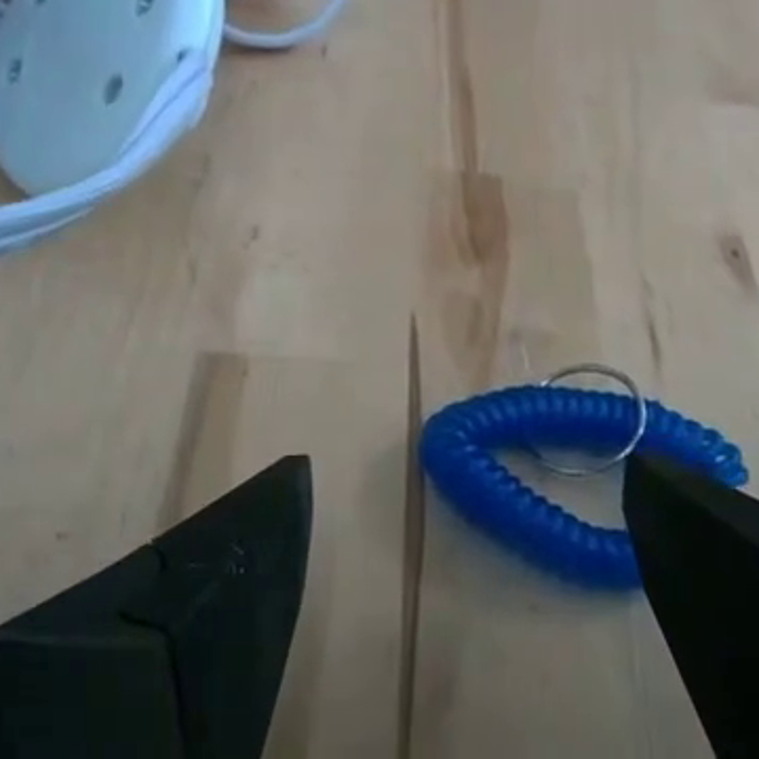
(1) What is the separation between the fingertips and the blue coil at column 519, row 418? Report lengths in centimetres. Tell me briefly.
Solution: Around 2.8 centimetres, I'd say.
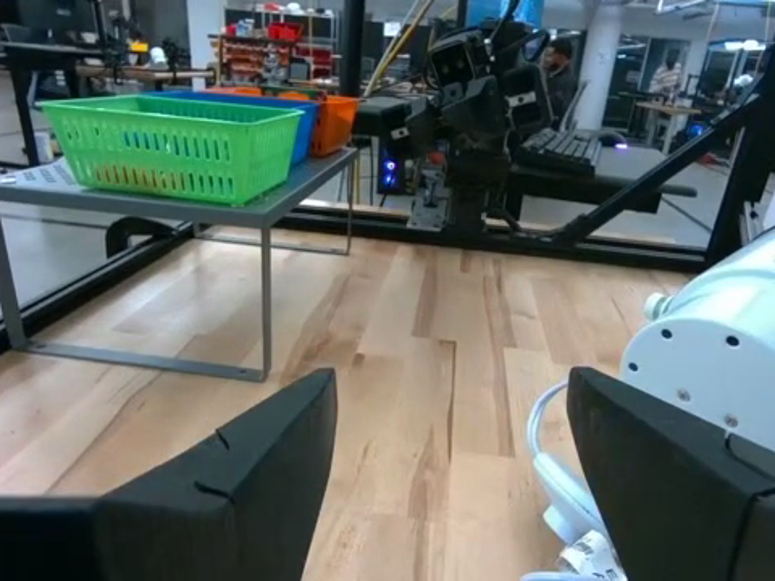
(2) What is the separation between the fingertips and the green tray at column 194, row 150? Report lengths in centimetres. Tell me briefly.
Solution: Around 29.4 centimetres, I'd say.
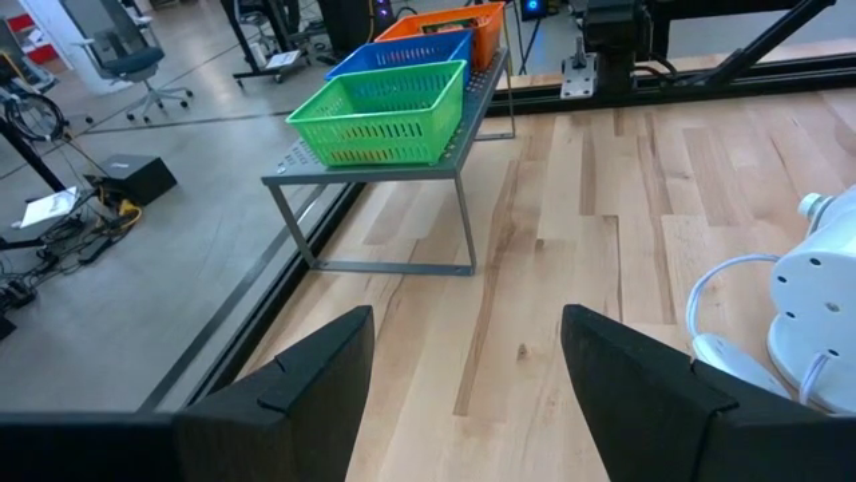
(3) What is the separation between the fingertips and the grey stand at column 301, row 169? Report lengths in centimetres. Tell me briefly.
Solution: Around 38.0 centimetres, I'd say.
